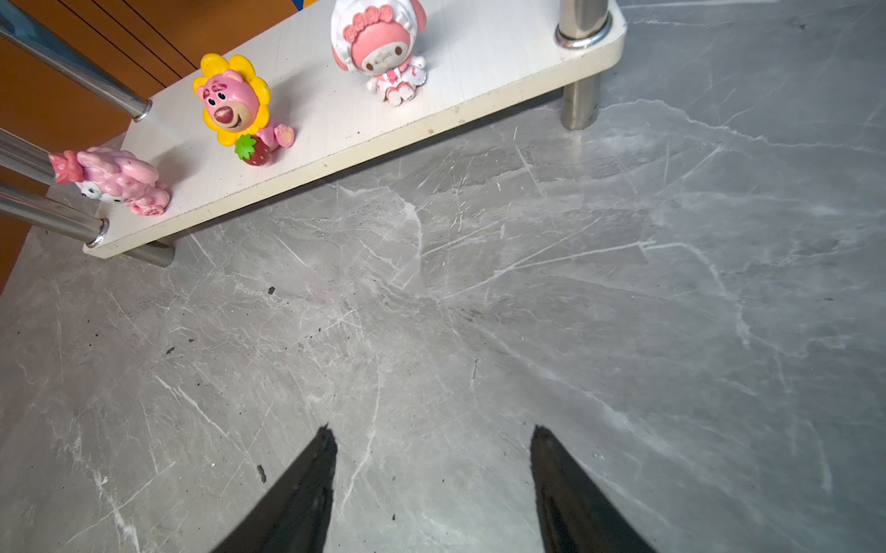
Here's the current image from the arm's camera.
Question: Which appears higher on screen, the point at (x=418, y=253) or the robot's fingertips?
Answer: the point at (x=418, y=253)

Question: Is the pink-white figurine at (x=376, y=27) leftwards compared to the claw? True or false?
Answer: true

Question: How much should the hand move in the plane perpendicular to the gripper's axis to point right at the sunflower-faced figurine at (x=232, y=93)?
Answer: 13 centimetres left, 9 centimetres up

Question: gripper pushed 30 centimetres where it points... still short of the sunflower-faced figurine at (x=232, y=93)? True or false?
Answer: false

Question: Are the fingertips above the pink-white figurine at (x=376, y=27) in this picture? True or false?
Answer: false

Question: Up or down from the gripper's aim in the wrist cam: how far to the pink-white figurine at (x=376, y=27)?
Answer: 12 centimetres up

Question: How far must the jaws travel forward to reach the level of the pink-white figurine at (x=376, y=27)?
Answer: 15 centimetres

